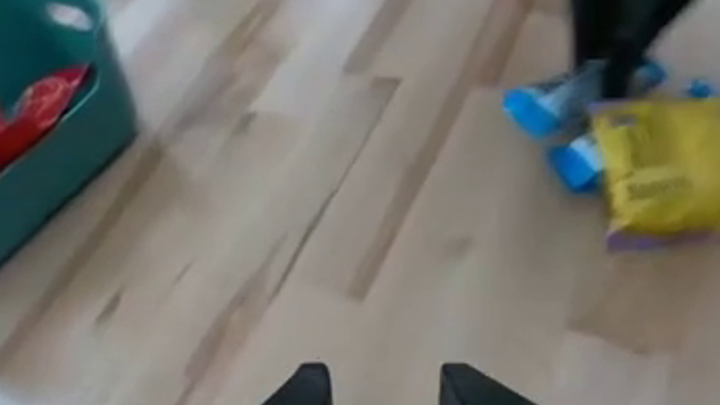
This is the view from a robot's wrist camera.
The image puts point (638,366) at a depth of 10 in.
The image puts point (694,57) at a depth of 15 in.
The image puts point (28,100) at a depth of 17 in.
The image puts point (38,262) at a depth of 15 in.
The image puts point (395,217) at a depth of 13 in.
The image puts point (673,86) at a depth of 14 in.
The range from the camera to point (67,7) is 17 in.
